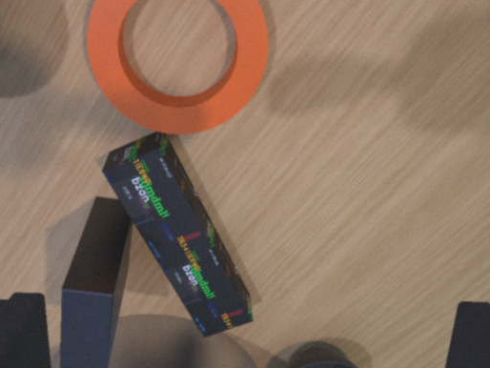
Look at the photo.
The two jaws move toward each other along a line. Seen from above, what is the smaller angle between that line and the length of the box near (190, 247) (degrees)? ~65°
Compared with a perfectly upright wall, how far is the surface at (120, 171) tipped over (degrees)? ~89°
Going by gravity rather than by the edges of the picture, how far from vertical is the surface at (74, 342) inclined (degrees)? ~90°
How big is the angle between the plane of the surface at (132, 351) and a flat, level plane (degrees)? ~85°
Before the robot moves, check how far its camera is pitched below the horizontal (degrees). ~62°
